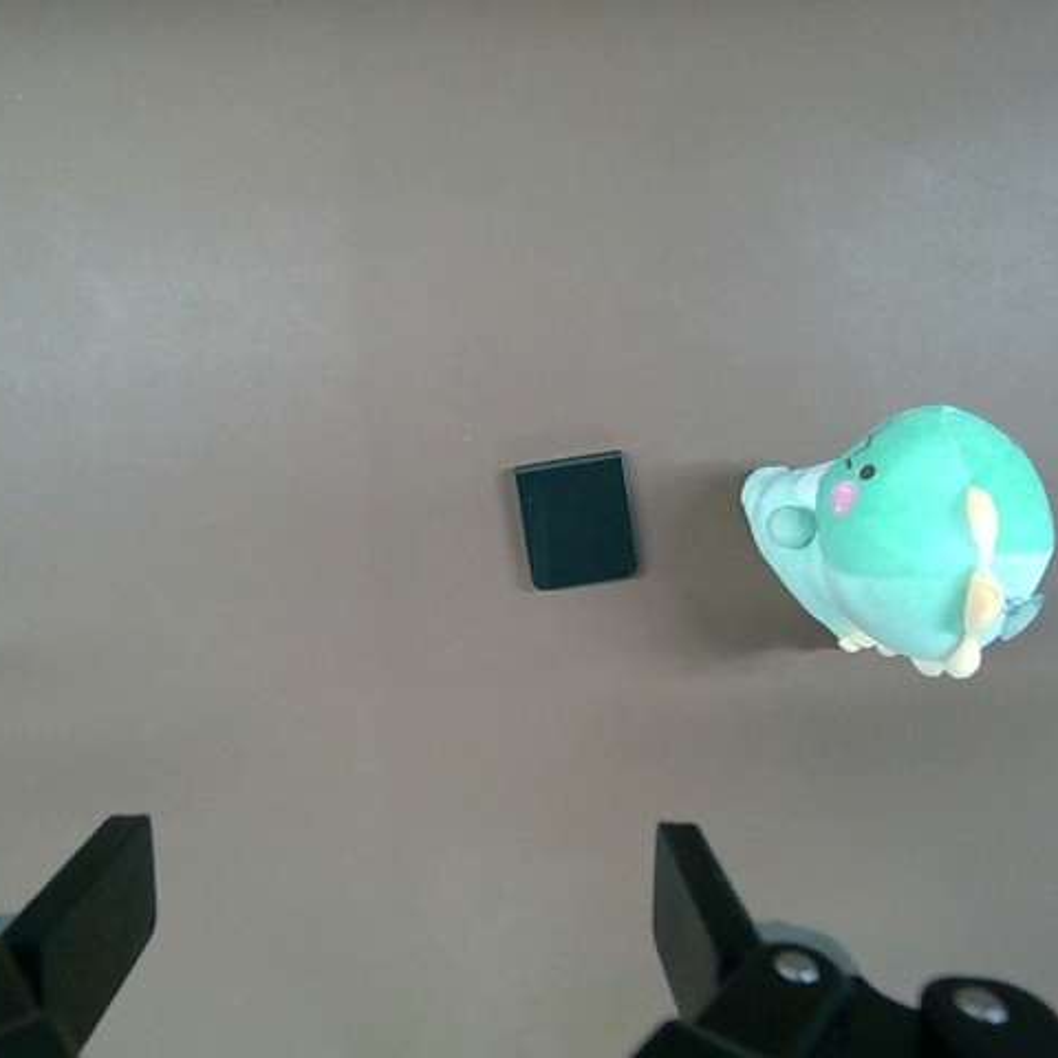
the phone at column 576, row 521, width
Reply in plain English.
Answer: It's about 2.8in across.
